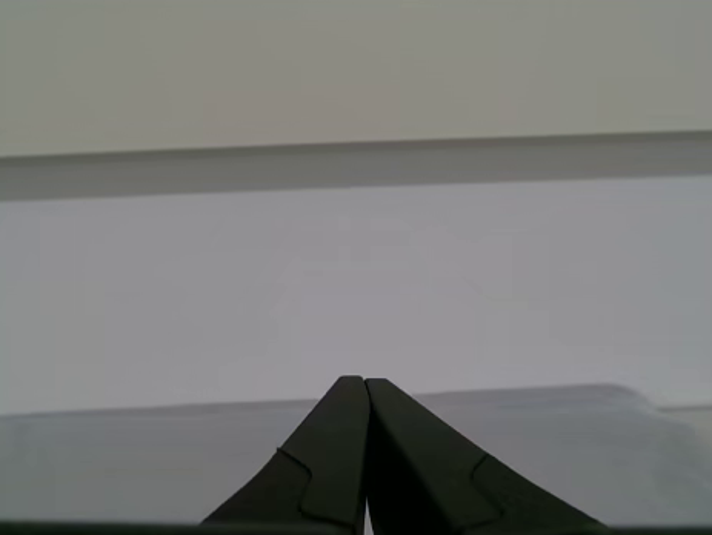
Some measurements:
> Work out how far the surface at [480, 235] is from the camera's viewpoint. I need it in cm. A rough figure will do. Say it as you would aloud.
forty-nine centimetres
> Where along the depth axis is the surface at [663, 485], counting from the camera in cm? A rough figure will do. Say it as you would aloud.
forty-eight centimetres
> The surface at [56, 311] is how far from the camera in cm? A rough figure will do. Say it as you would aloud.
forty-eight centimetres
